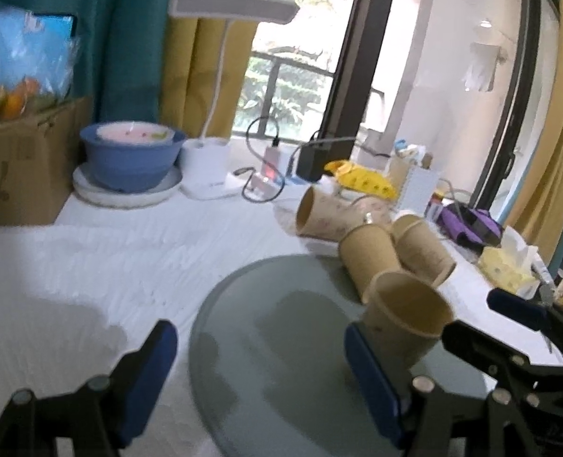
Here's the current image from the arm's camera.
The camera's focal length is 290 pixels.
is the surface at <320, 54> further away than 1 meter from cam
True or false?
true
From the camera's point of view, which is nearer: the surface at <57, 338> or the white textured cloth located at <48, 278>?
It's the surface at <57, 338>.
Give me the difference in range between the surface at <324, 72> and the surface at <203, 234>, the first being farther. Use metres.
My estimate is 1.70 meters.
